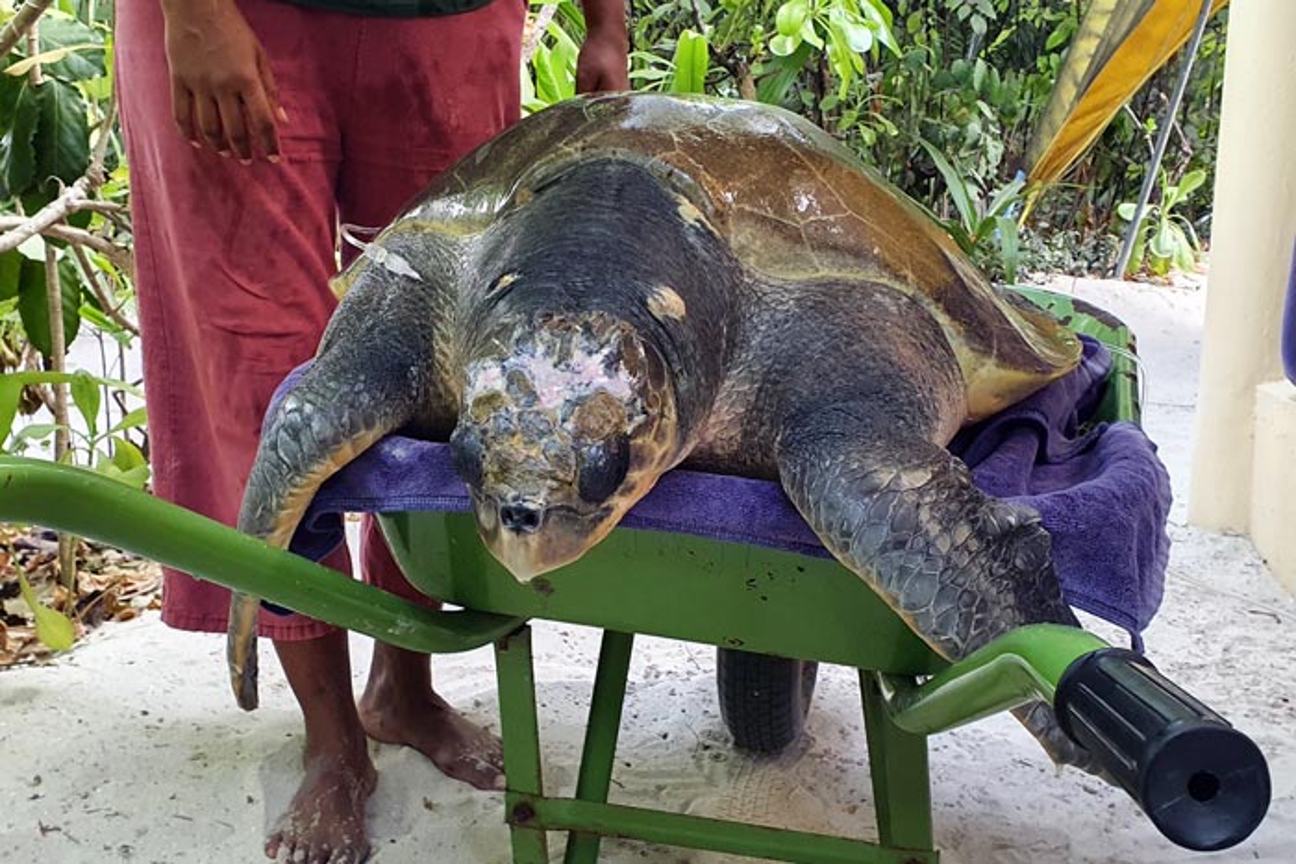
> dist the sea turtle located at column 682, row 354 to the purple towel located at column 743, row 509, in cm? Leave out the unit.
14.3
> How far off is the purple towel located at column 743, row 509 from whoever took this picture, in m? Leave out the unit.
1.330
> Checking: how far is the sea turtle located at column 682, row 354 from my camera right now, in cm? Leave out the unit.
138.9
